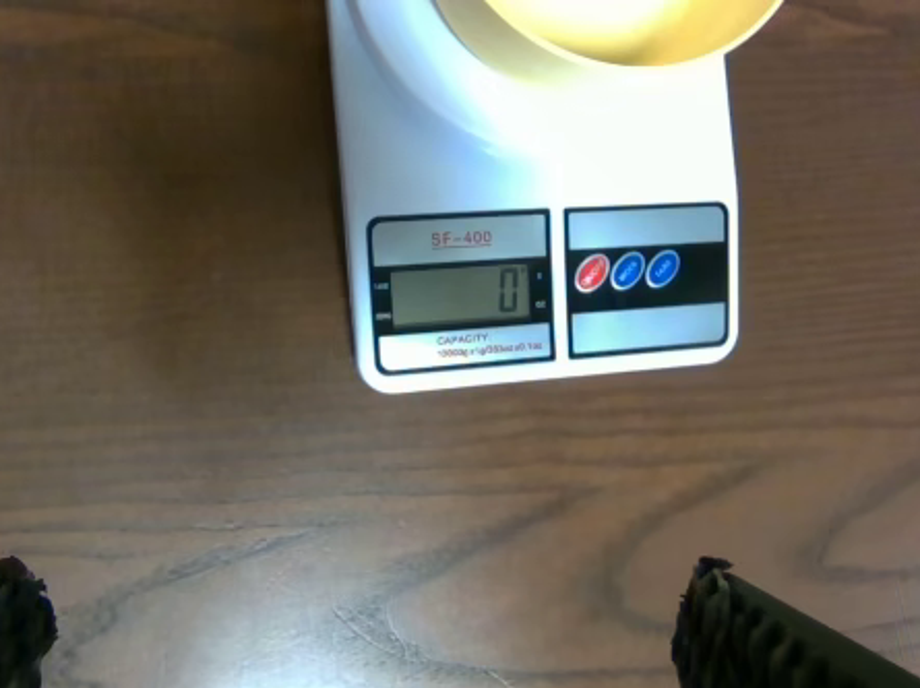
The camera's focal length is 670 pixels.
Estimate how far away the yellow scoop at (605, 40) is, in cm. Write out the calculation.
Real size ~ 7.9 cm
Endpoints: (464, 40), (743, 40)
Size in the image = 743 - 464 = 279 px
Distance = focal length * real size / size in the image = 670 * 7.9 / 279 = 19.0 cm
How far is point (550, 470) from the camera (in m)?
0.266
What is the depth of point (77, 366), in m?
0.238
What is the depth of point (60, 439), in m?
0.236
